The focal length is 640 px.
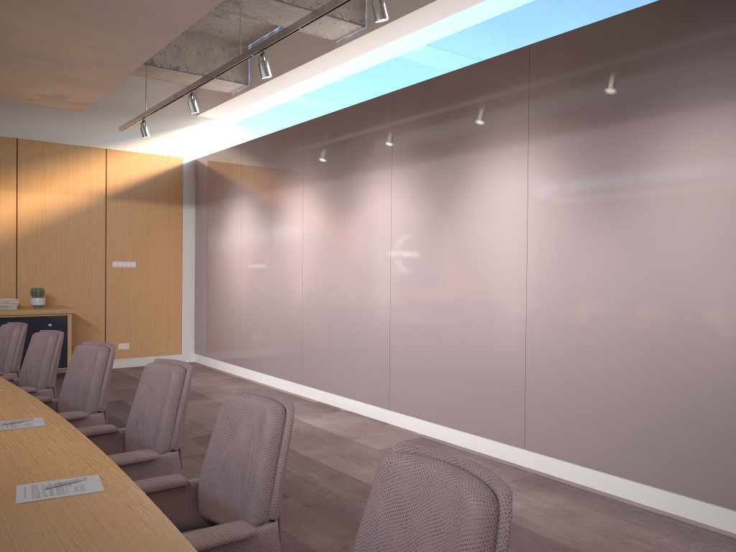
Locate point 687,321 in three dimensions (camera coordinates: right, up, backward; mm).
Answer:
(1837, -262, -3666)

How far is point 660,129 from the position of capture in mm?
3794

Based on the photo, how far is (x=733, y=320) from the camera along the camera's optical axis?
11.4 feet

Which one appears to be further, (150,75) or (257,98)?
(257,98)

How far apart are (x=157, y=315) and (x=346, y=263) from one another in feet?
13.3

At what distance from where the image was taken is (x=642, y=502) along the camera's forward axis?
12.8ft

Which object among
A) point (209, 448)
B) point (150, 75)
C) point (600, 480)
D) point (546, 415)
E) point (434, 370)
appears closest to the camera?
point (209, 448)

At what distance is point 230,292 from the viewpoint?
857 cm

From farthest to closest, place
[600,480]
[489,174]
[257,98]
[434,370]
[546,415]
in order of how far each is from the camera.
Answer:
[257,98] → [434,370] → [489,174] → [546,415] → [600,480]

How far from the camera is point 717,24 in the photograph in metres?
3.53

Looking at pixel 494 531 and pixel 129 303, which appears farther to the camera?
pixel 129 303

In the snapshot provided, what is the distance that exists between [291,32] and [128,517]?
12.8 feet

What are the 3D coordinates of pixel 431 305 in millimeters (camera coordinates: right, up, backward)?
(538, -246, -5390)

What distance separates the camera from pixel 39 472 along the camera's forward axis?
2061mm

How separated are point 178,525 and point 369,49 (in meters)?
5.35

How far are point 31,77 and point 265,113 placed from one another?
3251 mm

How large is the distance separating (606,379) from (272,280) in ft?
14.7

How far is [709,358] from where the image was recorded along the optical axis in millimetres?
3569

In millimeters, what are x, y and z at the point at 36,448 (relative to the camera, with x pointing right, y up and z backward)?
(-1217, -632, -2339)

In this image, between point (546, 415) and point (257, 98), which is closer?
point (546, 415)

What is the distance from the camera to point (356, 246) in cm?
626

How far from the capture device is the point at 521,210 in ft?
15.2

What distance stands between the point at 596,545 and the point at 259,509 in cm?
206
